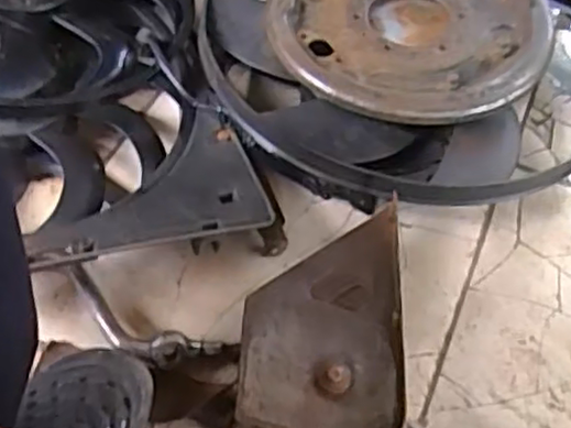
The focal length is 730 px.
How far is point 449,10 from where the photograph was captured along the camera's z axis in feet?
2.479

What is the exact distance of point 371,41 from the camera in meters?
0.731

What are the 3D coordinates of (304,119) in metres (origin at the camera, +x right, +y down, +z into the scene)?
(0.018, -0.090, 0.694)

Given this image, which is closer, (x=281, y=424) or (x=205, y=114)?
(x=281, y=424)

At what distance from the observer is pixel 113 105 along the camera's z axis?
2.511 feet

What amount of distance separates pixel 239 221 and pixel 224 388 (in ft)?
0.497

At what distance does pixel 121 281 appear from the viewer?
27.91 inches

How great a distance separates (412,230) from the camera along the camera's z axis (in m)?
0.745

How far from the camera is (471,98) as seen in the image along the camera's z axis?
2.197 ft

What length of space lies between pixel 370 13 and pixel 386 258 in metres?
0.273

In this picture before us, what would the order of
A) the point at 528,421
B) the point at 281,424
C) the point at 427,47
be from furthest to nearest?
the point at 427,47 → the point at 528,421 → the point at 281,424

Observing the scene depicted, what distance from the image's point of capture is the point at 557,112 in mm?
818

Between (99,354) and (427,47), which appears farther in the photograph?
(427,47)

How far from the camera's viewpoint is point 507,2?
29.23 inches

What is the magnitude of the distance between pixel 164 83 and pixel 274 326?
317mm

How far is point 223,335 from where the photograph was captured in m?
0.690

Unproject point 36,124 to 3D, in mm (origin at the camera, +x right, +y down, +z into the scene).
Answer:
(-239, -86, 710)

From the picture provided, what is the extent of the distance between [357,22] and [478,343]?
0.340 m

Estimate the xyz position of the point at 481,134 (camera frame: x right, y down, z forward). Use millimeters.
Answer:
(190, -77, 705)

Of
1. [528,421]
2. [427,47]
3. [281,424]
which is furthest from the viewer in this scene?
[427,47]

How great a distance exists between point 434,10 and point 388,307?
33.6 cm

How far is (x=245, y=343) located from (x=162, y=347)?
0.262ft

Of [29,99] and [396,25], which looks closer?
[29,99]
